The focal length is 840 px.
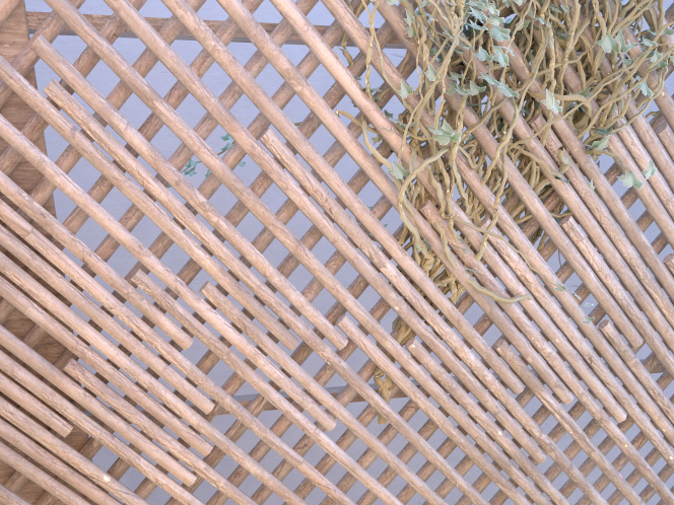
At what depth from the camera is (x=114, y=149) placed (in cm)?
182

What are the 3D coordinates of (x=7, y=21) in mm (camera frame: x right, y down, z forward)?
(-621, -402, 1846)

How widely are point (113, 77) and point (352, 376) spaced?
1.71m

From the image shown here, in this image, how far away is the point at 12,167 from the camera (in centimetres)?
183

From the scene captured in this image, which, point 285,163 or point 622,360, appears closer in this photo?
point 285,163

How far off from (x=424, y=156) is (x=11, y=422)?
109 centimetres

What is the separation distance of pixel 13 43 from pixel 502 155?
40.7 inches

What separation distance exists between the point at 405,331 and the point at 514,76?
0.60 metres

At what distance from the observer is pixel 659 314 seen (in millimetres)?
2275

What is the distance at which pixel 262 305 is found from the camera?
6.37 ft

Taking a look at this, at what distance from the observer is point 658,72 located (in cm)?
223

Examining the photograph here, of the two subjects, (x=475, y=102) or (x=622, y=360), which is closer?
(x=475, y=102)

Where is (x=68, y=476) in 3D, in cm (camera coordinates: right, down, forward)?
(-60, 47, 181)

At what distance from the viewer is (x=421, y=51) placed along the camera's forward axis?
78.8 inches

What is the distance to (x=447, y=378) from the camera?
82.2 inches

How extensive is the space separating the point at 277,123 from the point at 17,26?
0.51 m

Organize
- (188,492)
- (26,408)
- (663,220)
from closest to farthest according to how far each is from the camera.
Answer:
(26,408) → (188,492) → (663,220)

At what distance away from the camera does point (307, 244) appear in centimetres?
202

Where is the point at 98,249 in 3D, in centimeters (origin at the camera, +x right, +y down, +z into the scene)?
(-50, 0, 188)

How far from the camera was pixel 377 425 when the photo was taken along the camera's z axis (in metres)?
3.55

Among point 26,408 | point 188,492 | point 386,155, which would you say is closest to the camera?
point 26,408

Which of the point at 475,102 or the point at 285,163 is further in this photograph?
the point at 475,102

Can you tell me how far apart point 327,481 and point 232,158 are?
0.75m
